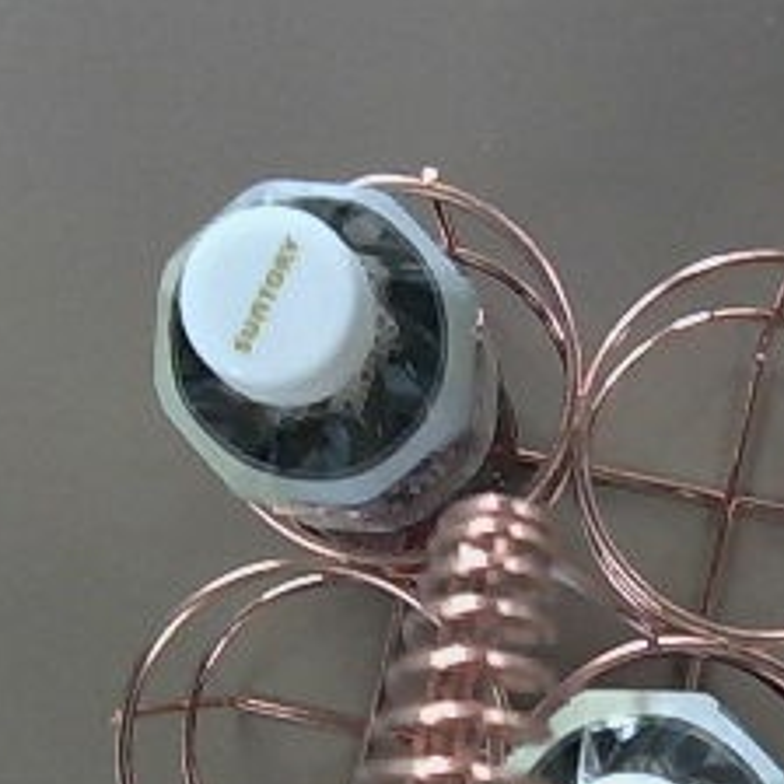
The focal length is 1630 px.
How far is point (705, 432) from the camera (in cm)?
47.7
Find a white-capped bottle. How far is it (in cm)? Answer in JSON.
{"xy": [320, 351], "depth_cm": 26.6}
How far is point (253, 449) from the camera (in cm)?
29.8
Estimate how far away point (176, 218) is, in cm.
48.6
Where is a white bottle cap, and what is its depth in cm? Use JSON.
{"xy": [274, 299], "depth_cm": 26.3}
